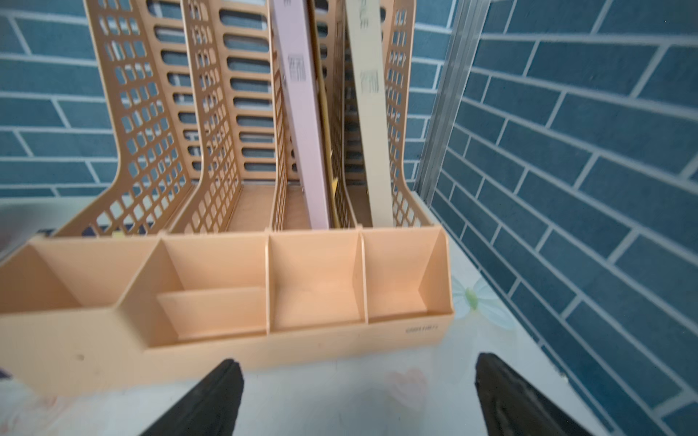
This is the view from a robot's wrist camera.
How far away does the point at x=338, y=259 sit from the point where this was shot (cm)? 24.6 centimetres
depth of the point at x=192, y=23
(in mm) 269 millimetres
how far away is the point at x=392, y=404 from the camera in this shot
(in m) 0.207 metres
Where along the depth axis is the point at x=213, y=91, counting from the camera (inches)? 12.8 inches
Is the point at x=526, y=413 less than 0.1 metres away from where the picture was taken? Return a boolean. True
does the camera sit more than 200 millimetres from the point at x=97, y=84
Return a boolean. True
